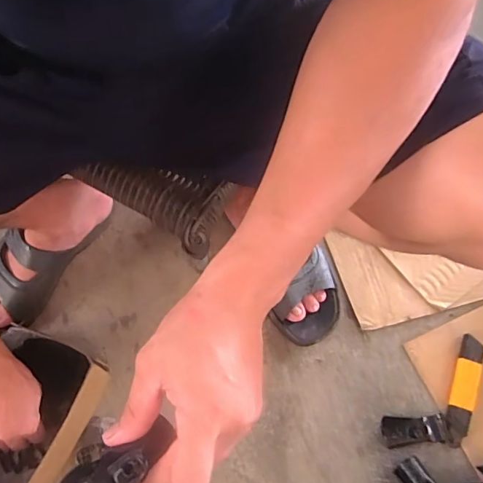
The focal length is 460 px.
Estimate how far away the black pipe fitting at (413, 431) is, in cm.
61.3
